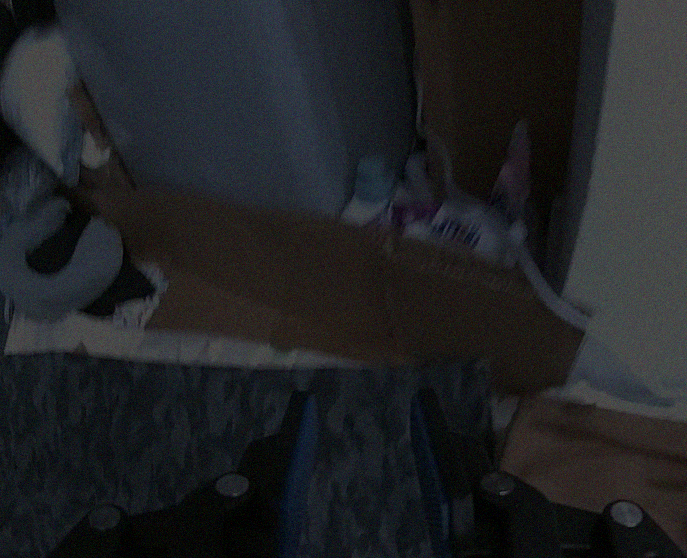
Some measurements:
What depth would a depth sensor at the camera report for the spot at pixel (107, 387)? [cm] 65.1 centimeters
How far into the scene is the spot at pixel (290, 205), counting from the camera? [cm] 60.5 centimeters
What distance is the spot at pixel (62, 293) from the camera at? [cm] 70.5 centimeters
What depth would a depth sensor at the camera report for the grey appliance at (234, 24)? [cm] 42.7 centimeters
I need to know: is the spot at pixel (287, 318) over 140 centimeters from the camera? nope
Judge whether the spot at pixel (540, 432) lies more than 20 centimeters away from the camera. yep
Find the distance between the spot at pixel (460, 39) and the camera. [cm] 55.3 centimeters
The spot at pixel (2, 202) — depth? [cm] 68.9 centimeters
